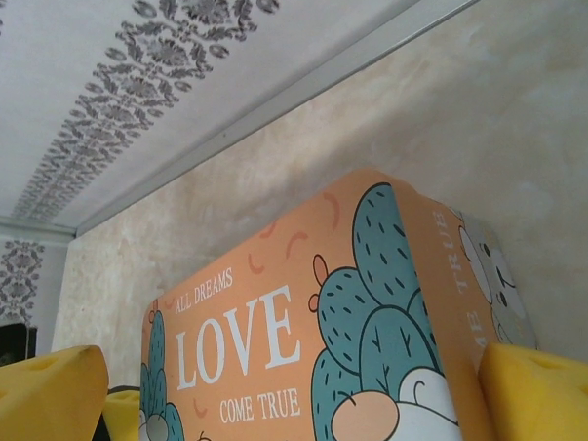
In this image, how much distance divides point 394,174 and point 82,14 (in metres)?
0.231

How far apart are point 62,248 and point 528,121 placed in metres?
0.917

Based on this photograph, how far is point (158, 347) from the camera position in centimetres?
18.9

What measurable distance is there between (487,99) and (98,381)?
0.570ft

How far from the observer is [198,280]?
6.80 inches

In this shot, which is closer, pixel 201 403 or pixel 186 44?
pixel 201 403

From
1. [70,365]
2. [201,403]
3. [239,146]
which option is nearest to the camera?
[70,365]

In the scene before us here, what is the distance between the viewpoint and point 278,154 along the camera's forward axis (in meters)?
0.272

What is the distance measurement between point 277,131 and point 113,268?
361mm

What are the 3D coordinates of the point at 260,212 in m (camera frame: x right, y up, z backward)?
(-0.024, 0.006, -0.276)

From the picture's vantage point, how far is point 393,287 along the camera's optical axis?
97 millimetres

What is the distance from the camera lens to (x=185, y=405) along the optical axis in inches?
6.18

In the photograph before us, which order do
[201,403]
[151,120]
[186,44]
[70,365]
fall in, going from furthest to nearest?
1. [151,120]
2. [186,44]
3. [201,403]
4. [70,365]

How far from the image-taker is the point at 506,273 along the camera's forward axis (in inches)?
5.55

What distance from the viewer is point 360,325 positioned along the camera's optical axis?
0.102 metres

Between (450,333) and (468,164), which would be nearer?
(450,333)

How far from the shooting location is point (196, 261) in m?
0.337

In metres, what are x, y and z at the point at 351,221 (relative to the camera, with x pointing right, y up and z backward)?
(0.017, 0.000, -0.112)

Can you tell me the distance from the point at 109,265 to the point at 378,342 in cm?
52.0

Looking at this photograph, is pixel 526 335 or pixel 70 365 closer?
pixel 70 365

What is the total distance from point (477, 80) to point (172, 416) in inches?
7.79

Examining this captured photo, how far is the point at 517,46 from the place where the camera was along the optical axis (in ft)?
0.517

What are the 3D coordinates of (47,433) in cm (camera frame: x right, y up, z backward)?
(-4.7, -4.1, -7.2)
